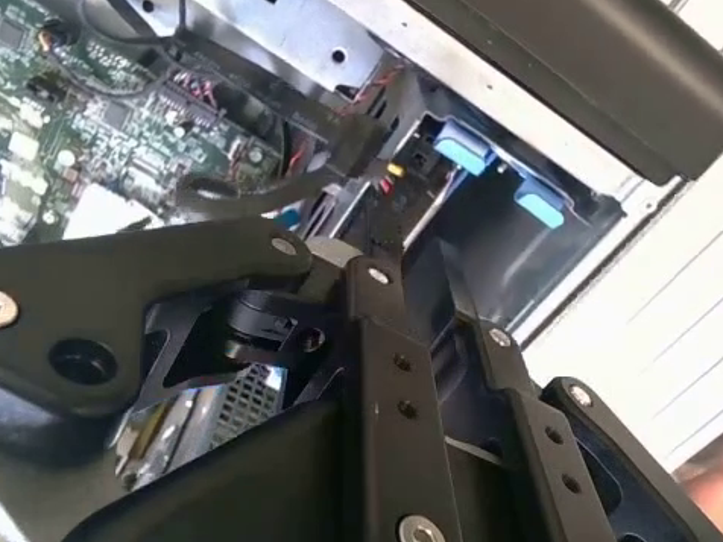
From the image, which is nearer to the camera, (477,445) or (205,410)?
(477,445)

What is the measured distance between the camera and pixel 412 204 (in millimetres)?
197

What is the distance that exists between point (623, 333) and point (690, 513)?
33.7 centimetres

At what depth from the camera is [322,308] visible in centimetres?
10.8

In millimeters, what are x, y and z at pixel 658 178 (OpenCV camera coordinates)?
(86, -27, 171)

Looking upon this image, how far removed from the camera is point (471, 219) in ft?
0.957

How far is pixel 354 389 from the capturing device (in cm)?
8.6

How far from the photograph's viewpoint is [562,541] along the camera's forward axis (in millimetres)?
71

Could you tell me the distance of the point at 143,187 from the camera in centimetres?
33.8

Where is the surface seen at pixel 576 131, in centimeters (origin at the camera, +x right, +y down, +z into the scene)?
(6.0, -3.9, 16.6)

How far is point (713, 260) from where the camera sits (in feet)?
1.228

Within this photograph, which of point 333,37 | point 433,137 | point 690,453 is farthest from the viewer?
point 690,453

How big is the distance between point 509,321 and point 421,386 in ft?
0.440

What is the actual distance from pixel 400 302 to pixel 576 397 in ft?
0.124

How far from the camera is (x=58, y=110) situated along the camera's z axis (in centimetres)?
31.9

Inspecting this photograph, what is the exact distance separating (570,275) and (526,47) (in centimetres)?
7.6

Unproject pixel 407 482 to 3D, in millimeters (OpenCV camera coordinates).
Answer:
(6, 25, 70)

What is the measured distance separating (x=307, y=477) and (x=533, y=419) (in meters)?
0.038

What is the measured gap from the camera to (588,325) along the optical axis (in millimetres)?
402

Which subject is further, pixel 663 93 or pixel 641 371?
pixel 641 371

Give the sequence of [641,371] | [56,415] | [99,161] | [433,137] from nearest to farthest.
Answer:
[56,415] → [433,137] → [99,161] → [641,371]

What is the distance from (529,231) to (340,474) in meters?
0.182

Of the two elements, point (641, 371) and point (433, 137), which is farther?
point (641, 371)
